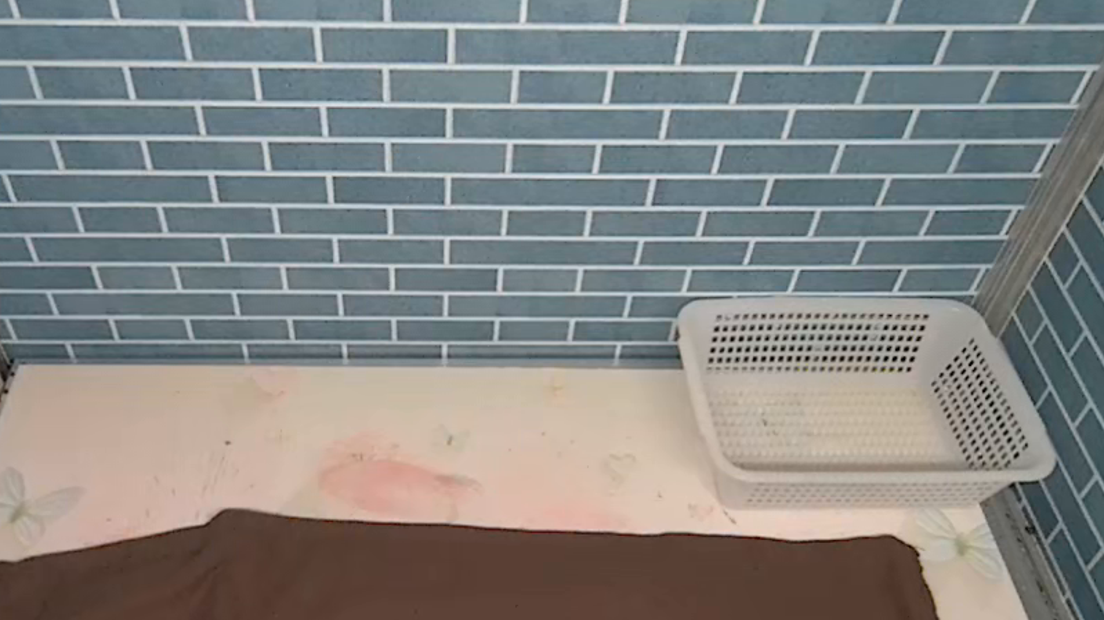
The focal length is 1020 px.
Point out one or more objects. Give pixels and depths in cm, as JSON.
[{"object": "white plastic basket", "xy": [800, 402], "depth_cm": 120.0}]
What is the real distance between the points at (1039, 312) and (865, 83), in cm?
35.1
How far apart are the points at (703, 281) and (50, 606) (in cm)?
79.1
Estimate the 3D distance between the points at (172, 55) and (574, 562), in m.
0.63
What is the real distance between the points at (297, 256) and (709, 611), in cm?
58.9
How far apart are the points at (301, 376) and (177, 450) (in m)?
0.17
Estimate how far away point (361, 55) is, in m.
0.96
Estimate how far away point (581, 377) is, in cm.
124.4
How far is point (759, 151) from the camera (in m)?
1.05
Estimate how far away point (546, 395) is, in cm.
121.8
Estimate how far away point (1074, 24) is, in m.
0.95
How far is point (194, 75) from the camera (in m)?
0.98
